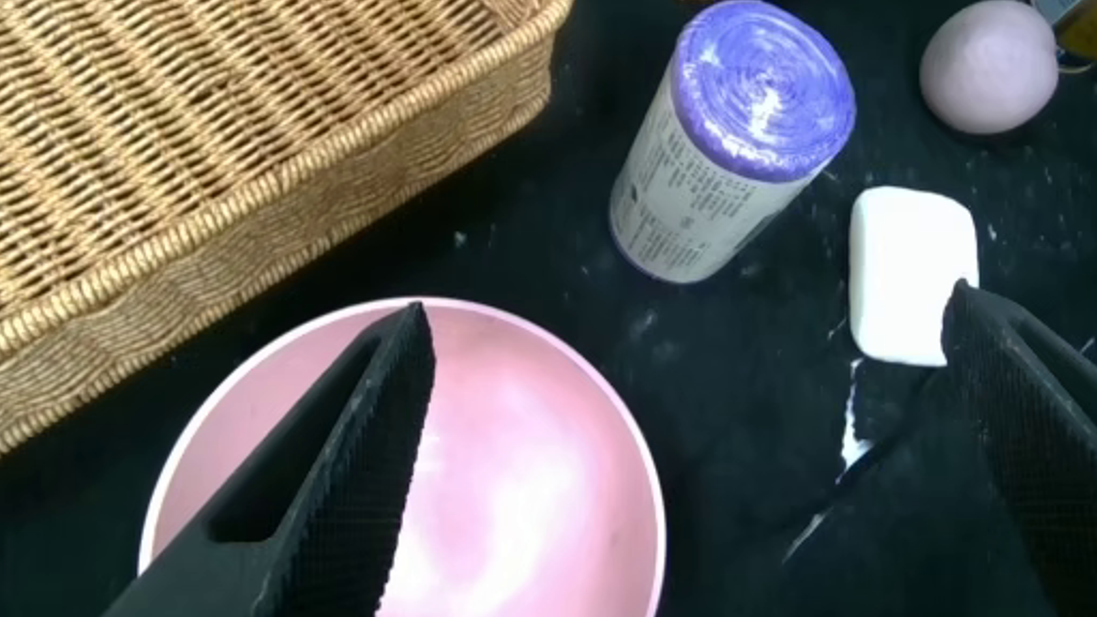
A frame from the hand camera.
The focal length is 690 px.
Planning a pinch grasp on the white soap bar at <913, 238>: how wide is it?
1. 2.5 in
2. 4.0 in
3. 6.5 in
1. 2.5 in
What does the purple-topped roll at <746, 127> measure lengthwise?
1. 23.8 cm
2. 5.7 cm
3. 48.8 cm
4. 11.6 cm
4. 11.6 cm
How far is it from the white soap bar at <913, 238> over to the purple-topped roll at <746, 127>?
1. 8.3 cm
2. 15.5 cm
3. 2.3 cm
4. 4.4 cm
2. 15.5 cm
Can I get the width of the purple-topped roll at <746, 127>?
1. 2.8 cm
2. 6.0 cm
2. 6.0 cm
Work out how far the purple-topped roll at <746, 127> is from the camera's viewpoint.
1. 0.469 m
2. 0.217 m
2. 0.217 m
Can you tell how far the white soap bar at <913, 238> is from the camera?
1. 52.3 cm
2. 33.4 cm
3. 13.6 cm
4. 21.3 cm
2. 33.4 cm
